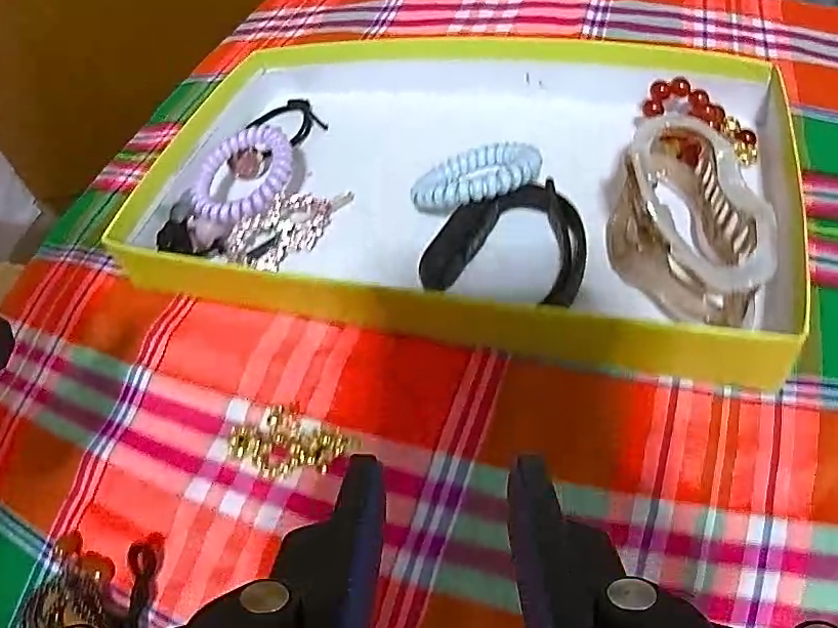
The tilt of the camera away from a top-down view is 38 deg.
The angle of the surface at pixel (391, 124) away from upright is 90 deg.
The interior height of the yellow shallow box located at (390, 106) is 0.03 metres.
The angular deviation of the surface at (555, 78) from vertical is 13 deg.
